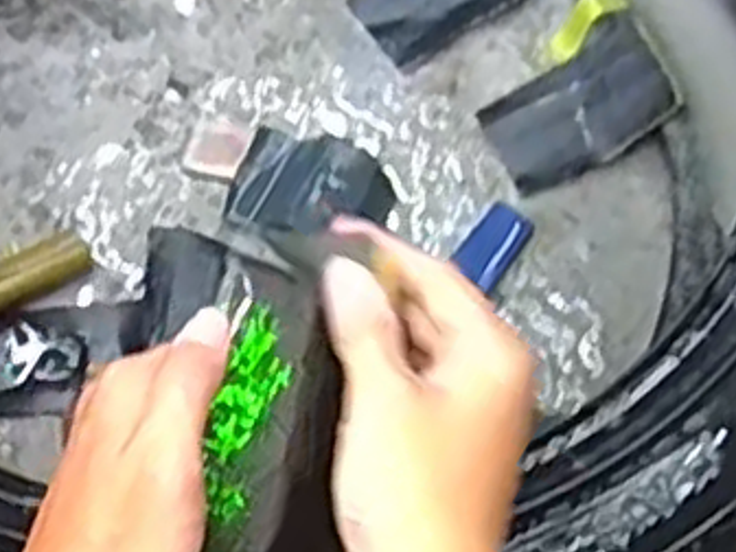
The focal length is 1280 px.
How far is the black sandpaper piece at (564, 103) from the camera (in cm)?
82.6
